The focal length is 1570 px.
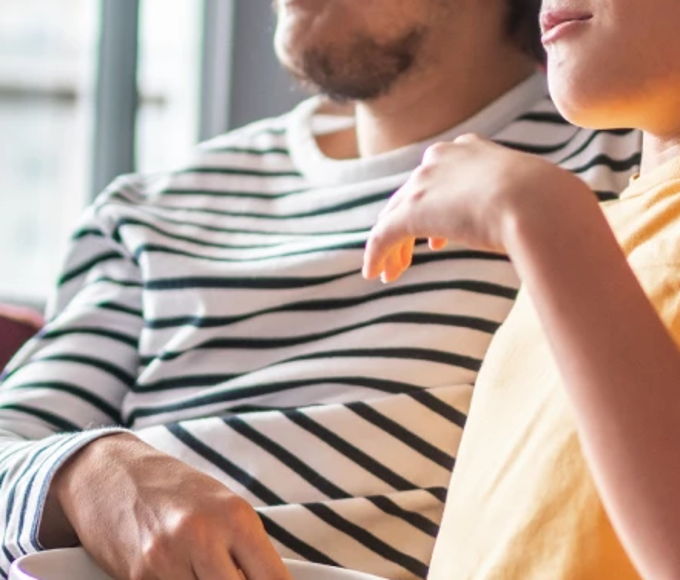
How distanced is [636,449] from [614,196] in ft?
1.69

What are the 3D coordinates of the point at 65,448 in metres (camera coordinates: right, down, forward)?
(-0.21, 0.12, 1.21)

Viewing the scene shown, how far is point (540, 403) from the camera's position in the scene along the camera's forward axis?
102 cm

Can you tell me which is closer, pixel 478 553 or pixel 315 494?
pixel 478 553

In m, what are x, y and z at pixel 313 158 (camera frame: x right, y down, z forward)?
(-0.02, -0.13, 1.52)

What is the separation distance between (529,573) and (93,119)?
1699mm

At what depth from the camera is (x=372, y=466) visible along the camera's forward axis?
123 centimetres

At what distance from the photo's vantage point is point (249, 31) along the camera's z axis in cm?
220

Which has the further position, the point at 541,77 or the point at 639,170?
the point at 541,77

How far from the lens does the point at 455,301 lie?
1292mm

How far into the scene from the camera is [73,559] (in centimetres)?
111

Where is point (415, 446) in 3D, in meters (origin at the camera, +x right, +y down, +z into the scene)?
(0.06, 0.12, 1.23)

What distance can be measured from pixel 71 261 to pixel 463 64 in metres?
0.44

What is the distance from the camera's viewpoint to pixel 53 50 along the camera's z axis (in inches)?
105

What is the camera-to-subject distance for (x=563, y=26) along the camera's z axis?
106 centimetres

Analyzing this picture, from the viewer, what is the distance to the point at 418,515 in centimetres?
122

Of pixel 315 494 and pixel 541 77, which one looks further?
pixel 541 77

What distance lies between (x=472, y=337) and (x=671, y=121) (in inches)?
11.0

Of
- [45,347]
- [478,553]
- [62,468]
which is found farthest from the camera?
[45,347]

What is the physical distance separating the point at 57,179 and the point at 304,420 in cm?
155

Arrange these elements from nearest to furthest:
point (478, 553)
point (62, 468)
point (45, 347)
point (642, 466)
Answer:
point (642, 466)
point (478, 553)
point (62, 468)
point (45, 347)

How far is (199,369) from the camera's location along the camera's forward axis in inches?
54.8

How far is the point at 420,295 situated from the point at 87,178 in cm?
130
